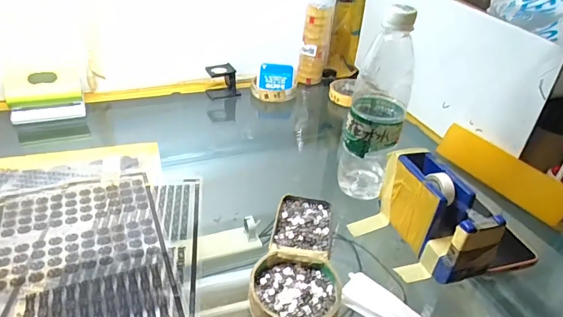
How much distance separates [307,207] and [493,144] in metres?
0.289

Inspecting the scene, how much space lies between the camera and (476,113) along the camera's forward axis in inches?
23.72

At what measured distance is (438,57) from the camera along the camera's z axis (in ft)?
2.115

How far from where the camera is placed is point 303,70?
32.21 inches

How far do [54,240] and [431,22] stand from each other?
602 mm

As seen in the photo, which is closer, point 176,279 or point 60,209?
point 176,279

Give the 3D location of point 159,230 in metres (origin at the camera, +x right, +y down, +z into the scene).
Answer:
(-0.130, 0.076, 0.434)

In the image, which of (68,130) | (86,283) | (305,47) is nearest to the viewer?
(86,283)

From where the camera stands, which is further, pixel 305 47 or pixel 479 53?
pixel 305 47

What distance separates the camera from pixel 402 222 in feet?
1.479

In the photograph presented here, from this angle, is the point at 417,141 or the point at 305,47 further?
the point at 305,47

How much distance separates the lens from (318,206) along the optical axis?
476 mm

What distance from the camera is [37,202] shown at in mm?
456

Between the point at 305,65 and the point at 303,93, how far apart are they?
0.059m

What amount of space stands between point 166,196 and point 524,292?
1.770ft

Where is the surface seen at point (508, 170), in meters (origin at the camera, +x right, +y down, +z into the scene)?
(0.299, 0.016, 0.534)

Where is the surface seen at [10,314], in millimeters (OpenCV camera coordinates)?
(-224, 128, 338)

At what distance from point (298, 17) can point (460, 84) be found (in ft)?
1.136

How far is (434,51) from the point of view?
2.134 feet

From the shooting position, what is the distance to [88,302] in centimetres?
35.2

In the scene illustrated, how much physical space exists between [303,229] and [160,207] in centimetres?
16.4

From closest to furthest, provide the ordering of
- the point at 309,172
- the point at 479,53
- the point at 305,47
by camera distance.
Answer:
1. the point at 479,53
2. the point at 305,47
3. the point at 309,172

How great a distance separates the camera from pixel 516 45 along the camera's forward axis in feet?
1.696
